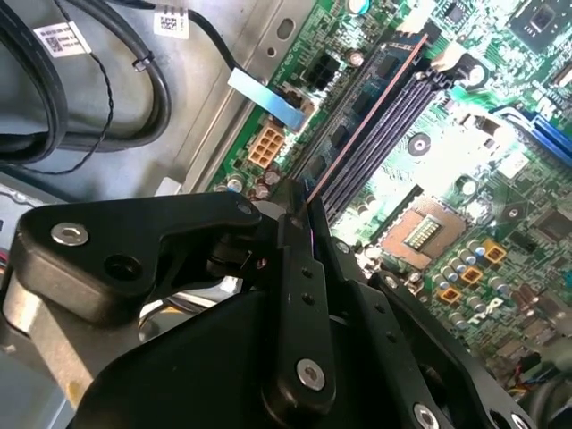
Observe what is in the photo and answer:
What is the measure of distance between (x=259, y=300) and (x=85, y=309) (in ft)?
0.124

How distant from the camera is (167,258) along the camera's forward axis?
0.088m

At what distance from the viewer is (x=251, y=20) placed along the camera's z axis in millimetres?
161

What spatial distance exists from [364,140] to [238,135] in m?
0.061

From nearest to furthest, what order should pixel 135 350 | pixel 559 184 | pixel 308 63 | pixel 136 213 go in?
pixel 135 350, pixel 136 213, pixel 308 63, pixel 559 184

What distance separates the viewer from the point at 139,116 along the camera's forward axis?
0.180m

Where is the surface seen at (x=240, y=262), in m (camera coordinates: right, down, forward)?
(-0.014, 0.015, 0.108)

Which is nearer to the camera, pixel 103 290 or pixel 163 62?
pixel 103 290

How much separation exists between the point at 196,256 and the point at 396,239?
13.8 centimetres

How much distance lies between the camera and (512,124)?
0.175 m

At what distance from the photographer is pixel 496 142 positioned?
18.0cm

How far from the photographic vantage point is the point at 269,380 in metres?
0.062

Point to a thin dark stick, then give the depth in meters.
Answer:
(357, 125), 0.168 meters

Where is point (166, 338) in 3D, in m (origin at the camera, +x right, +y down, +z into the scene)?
(-0.022, 0.023, 0.066)

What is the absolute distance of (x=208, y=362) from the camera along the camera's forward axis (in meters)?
0.065

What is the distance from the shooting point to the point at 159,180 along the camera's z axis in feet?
0.642

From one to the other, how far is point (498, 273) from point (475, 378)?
0.538ft

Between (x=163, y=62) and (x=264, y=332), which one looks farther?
(x=163, y=62)
